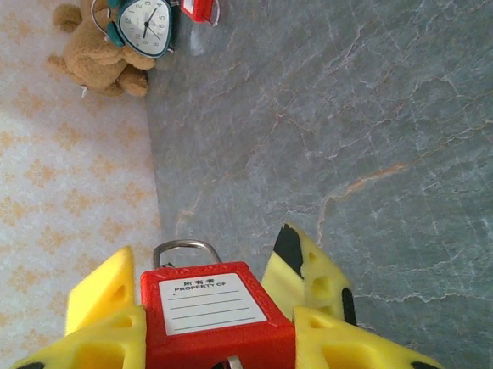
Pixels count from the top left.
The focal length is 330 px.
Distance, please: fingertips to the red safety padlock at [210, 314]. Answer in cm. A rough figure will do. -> 1 centimetre.
